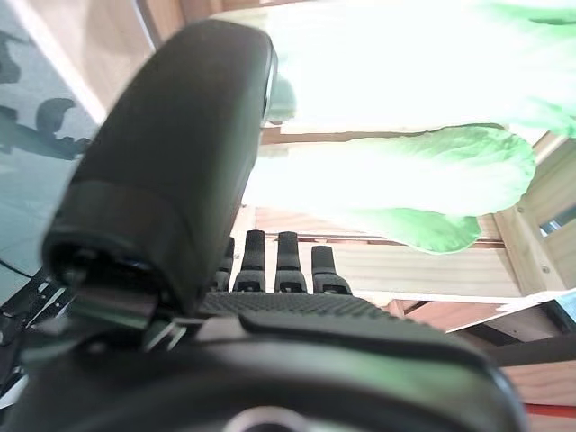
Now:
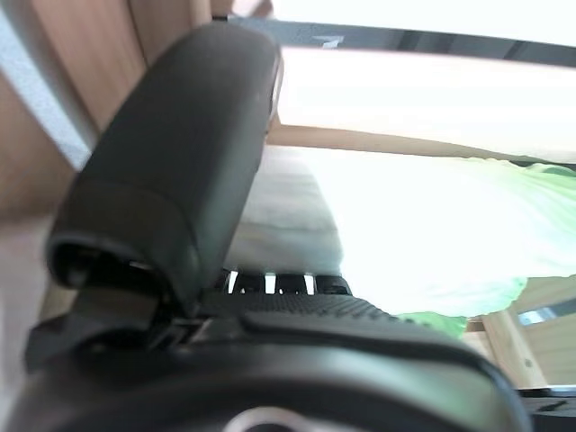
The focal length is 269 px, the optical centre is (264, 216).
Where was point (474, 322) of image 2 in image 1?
[494, 242]
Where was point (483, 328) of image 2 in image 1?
[503, 245]
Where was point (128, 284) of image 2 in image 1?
on the gripper
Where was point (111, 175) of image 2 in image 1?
on the gripper
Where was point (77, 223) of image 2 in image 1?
on the gripper
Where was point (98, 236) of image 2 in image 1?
on the gripper
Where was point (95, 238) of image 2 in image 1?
on the gripper
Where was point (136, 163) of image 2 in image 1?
on the gripper
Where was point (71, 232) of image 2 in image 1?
on the gripper
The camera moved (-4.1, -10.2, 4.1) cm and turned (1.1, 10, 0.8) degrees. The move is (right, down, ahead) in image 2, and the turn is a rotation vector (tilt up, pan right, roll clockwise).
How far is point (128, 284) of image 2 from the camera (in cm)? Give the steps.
In image 1: it moves with the camera, so can't triangulate
Estimated depth ≈ 5.5 cm
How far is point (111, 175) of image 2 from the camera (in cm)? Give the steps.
In image 1: it moves with the camera, so can't triangulate
Estimated depth ≈ 5.5 cm
